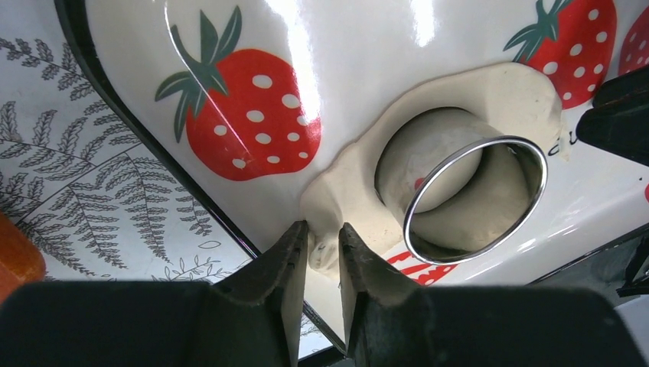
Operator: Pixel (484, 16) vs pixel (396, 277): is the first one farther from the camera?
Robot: yes
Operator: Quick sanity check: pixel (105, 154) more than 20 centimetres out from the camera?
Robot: no
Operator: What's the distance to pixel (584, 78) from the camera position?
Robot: 15.0 centimetres
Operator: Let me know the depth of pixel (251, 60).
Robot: 10.6 centimetres
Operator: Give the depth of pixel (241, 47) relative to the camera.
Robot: 10.3 centimetres
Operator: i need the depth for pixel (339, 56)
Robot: 11.4 centimetres
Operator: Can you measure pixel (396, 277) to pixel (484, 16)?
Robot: 10.0 centimetres
